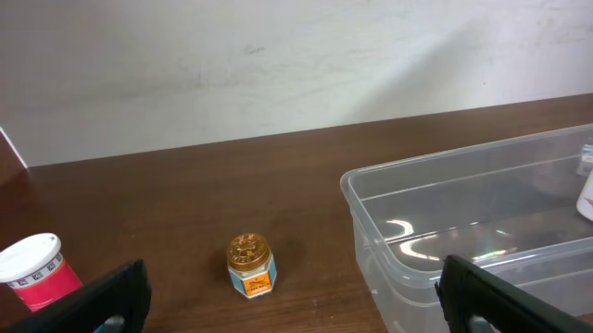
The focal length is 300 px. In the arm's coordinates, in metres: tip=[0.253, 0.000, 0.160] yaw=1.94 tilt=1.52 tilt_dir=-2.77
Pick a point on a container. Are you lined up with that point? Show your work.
Container: pixel (476, 203)
Going straight down, the gripper lands: below the image
Gap right in the image ≈ 0.181 m
Gap up in the image ≈ 0.197 m
Image right, in the arm's axes = (cos(yaw), sin(yaw)) = (cos(1.94), sin(1.94)) = (-0.361, 0.933)
Image up, in the arm's axes = (-sin(yaw), cos(yaw)) = (-0.933, -0.361)
Move = gap right × image right + gap up × image up = 0.181 × (-0.361, 0.933) + 0.197 × (-0.933, -0.361) = (-0.249, 0.098) m
New position = tip + move = (0.253, 0.000) + (-0.249, 0.098) = (0.004, 0.098) m
Distance to move = √((-0.249)² + 0.098²) = 0.268 m
Lined up (within 0.02 m)? 0.268 ≥ 0.02, so no
